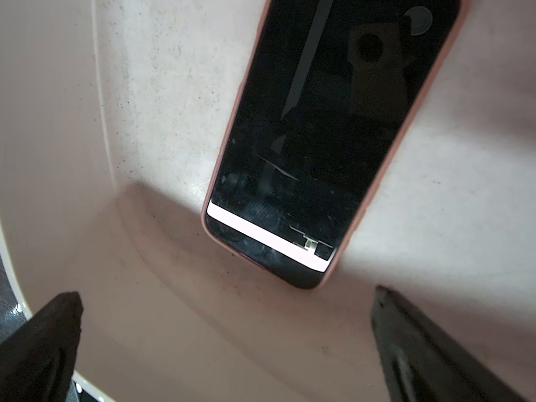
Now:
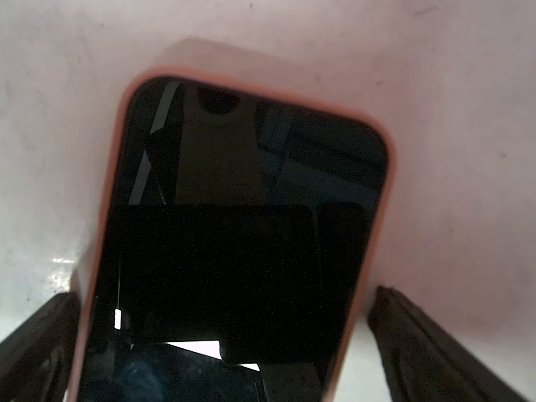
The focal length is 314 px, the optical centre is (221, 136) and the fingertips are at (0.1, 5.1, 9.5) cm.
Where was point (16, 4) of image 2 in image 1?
out of view
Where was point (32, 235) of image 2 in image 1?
[201, 59]
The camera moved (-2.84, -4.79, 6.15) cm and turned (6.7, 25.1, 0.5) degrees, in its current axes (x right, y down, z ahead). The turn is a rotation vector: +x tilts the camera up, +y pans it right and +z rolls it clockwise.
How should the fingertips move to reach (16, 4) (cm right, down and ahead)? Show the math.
Match in image 1: out of view, so can't triangulate
Depth ≈ 8.6 cm
Right of the camera ≈ -5.6 cm
Down from the camera ≈ -3.4 cm
Offset = (right, down, depth) - fingertips = (-5.6, -3.4, 8.6) - (0.1, 5.1, 9.5) = (-5.7, -8.5, -0.9) cm
Is that point where the fingertips would close? no
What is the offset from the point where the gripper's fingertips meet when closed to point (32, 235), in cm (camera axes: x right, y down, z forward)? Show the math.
Match in image 1: (201, 59)
Lens distortion: small, but non-square pixels can throw off triangulation
Depth ≈ 9.6 cm
Right of the camera ≈ -5.8 cm
Down from the camera ≈ 2.8 cm
Offset = (right, down, depth) - fingertips = (-5.8, 2.8, 9.6) - (0.1, 5.1, 9.5) = (-5.9, -2.3, 0.1) cm
Is that point where the fingertips would close? no
